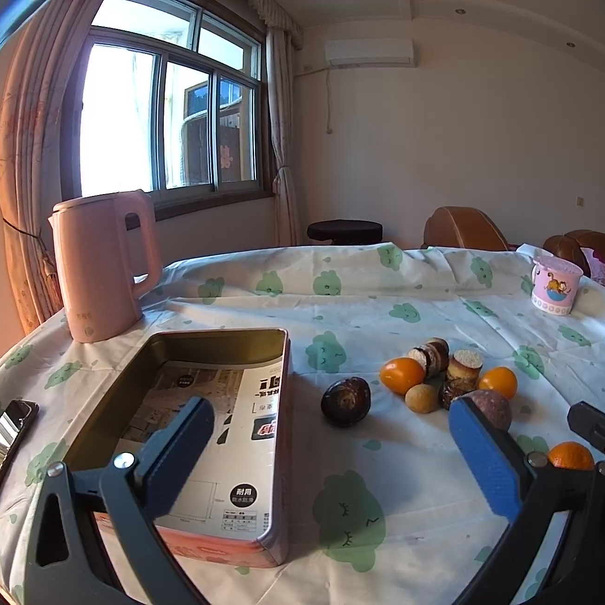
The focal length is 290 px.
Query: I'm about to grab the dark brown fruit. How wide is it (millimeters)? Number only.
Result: 42
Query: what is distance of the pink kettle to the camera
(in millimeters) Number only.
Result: 311
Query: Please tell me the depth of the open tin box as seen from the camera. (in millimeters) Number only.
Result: 189
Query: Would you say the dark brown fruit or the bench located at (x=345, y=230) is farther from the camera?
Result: bench
